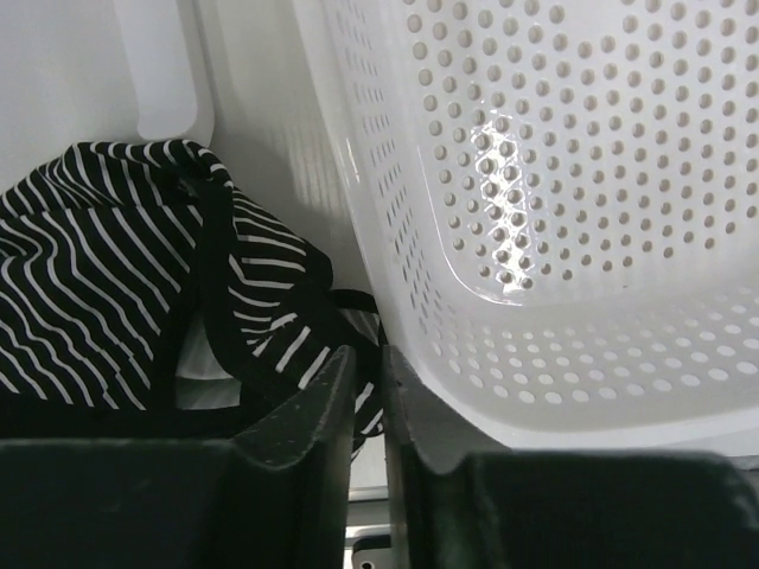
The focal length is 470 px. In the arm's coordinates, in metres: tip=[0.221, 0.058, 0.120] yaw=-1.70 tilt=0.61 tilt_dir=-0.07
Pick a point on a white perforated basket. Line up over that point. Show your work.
White perforated basket: pixel (549, 157)
Spot straight below the gripper: (371, 323)
Offset right in the image ≈ 0.085 m
Offset up in the image ≈ 0.061 m
Image right, in the arm's axes = (cos(yaw), sin(yaw)) = (cos(-1.70), sin(-1.70)) = (-0.129, -0.992)
Image up, in the arm's axes = (-sin(yaw), cos(yaw)) = (0.992, -0.129)
Move = offset right × image right + offset up × image up = 0.085 × (-0.129, -0.992) + 0.061 × (0.992, -0.129) = (0.050, -0.092) m
Goal = tip + move = (0.221, 0.058) + (0.050, -0.092) = (0.271, -0.034) m
Length of the move = √(0.050² + (-0.092)²) = 0.105 m
Already lined up (within 0.02 m)? 0.105 ≥ 0.02, so no
